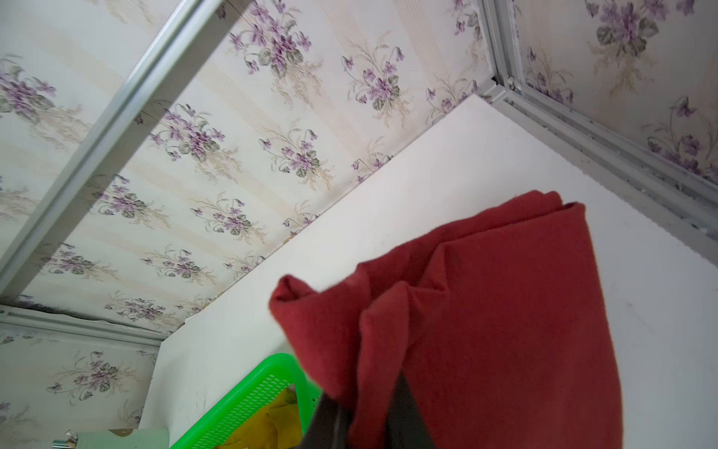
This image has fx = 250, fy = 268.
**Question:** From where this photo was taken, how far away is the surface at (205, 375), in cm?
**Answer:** The surface at (205, 375) sits about 57.8 centimetres away.

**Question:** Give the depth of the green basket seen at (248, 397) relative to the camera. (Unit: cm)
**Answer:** About 39.3 centimetres.

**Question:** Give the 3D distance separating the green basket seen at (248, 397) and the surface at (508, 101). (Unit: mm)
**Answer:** Roughly 668 millimetres in a straight line.

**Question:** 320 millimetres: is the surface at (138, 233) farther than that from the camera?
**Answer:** Yes.

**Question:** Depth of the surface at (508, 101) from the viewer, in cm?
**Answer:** Somewhere near 48.8 centimetres.

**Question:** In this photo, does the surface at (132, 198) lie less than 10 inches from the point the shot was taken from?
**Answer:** No.

